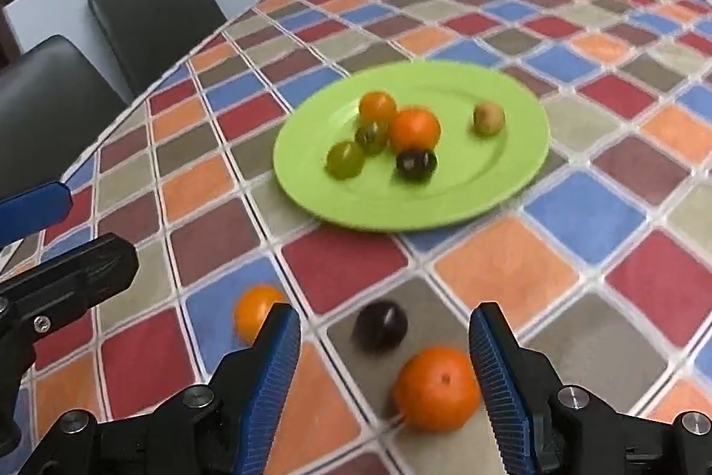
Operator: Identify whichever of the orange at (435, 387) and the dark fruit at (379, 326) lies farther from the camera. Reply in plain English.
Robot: Checking the orange at (435, 387) against the dark fruit at (379, 326), the farther from the camera turns out to be the dark fruit.
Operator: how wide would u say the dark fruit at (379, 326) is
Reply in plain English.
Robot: Edge to edge, the dark fruit at (379, 326) spans 28 millimetres.
